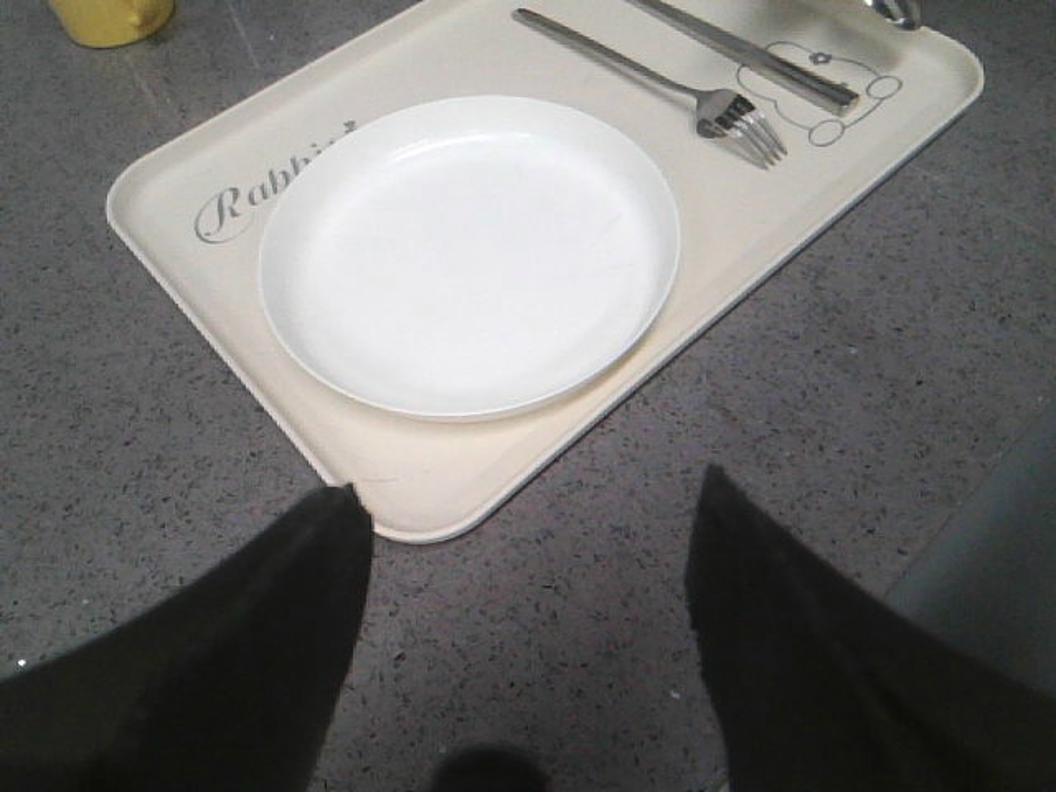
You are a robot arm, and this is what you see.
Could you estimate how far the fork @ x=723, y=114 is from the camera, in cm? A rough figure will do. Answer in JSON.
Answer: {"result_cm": 40}
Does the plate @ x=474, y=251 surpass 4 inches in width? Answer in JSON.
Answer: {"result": true}
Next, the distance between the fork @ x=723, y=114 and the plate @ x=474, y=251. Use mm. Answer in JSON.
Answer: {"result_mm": 146}
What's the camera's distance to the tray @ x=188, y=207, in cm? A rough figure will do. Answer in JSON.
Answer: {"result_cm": 40}
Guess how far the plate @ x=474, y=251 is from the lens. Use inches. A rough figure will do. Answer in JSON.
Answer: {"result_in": 15}
